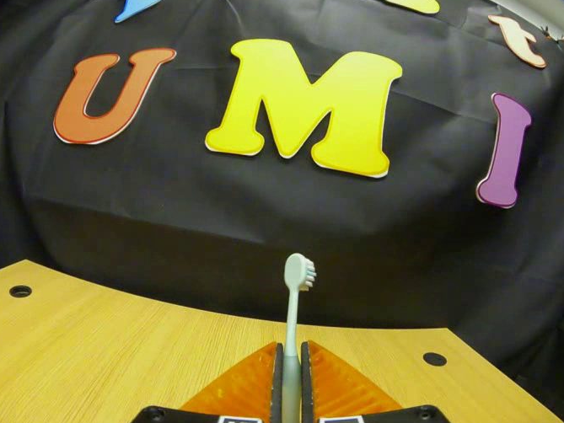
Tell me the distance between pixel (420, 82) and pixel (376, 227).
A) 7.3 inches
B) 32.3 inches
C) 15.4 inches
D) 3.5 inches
C
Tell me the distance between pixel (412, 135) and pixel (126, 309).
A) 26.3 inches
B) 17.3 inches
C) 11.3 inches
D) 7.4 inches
A
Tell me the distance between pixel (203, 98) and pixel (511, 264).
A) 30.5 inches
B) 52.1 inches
A
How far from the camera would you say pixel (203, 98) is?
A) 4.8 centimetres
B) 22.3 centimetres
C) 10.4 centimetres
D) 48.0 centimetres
D
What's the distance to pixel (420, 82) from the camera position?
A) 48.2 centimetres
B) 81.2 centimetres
A
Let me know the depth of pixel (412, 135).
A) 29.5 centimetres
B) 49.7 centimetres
B
